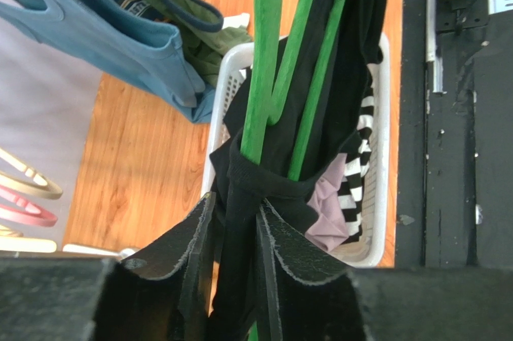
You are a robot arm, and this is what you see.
How far away from the fingertips is the fabric at column 72, row 18? I need it in metres. Digits only. Answer: 0.37
how far from the white laundry basket at column 361, row 254 are the gripper tips right now
I need it in metres. Digits only. Answer: 0.33
